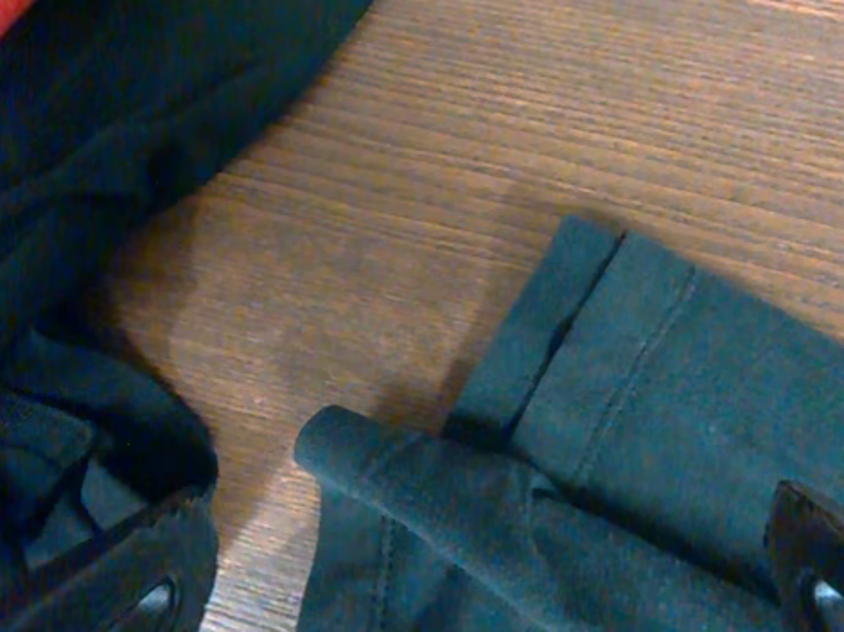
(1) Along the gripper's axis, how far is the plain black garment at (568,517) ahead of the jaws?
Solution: 4.4 centimeters.
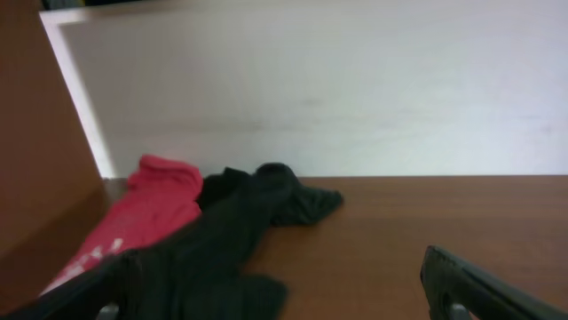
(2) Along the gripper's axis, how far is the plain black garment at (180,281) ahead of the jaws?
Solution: 16.9 centimeters.
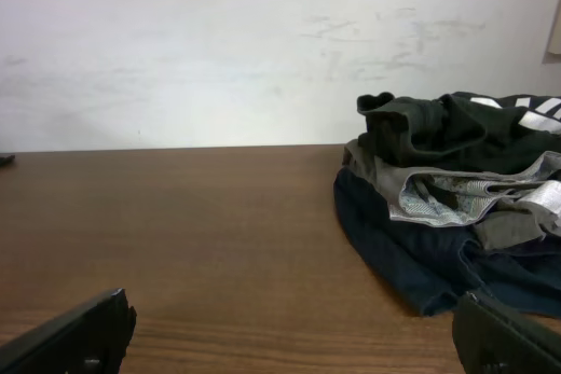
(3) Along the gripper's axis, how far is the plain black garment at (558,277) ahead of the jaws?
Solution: 16.3 centimeters.
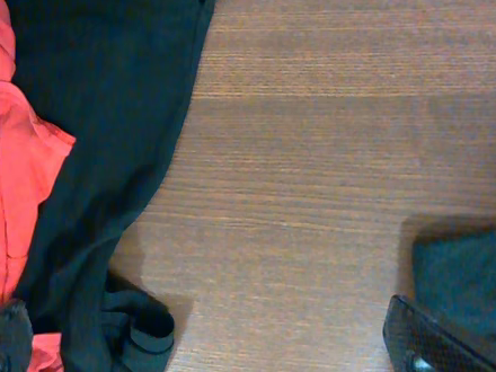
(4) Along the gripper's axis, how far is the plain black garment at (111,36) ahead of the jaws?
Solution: 24.6 centimeters.
